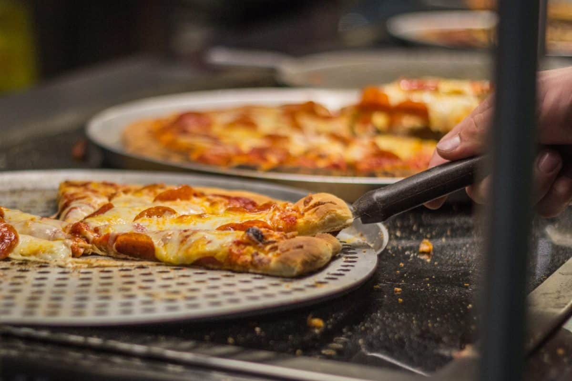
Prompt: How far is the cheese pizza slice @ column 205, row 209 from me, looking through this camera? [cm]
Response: ~88 centimetres

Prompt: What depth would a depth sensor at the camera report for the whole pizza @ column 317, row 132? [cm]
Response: ~122 centimetres

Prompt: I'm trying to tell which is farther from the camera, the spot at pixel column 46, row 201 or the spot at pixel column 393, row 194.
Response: The spot at pixel column 46, row 201

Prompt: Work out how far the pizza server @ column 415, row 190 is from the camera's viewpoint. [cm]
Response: ~82 centimetres

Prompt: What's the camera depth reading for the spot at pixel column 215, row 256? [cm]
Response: ~79 centimetres

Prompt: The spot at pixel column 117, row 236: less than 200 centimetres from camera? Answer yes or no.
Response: Yes

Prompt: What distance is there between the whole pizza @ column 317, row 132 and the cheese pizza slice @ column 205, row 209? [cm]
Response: ~36 centimetres

